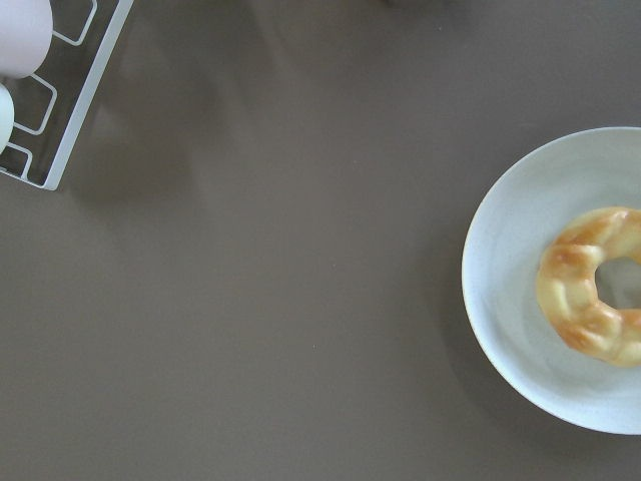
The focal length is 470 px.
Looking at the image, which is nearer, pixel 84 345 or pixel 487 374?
pixel 487 374

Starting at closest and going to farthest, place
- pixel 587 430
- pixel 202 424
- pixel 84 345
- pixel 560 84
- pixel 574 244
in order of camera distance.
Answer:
pixel 574 244
pixel 587 430
pixel 560 84
pixel 202 424
pixel 84 345

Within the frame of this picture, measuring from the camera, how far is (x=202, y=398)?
1.219 ft

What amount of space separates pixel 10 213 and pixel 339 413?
0.34m

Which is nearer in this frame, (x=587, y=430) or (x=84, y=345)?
(x=587, y=430)

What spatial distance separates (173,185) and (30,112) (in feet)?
0.44

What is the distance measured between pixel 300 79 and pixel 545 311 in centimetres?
25.5

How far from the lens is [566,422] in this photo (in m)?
0.32

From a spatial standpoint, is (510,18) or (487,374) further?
(510,18)

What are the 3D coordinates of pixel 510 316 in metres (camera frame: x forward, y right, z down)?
(0.322, 0.131, 0.050)

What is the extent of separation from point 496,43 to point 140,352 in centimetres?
37.5

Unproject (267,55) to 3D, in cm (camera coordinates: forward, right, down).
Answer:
(39.1, -4.5, -15.7)

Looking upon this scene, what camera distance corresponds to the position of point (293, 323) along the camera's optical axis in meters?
0.36

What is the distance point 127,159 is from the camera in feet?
1.33

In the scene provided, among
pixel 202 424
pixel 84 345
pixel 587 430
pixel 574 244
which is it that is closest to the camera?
pixel 574 244

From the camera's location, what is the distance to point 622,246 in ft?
0.97

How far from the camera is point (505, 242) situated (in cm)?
32.7

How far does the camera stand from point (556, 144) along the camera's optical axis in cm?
31.6

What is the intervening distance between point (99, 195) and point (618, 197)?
40.6 cm

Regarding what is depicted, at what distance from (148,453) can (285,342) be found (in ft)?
0.48

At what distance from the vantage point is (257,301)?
371 mm

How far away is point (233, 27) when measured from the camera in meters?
0.40

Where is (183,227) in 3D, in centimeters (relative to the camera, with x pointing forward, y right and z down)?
(38.9, -11.4, -1.3)
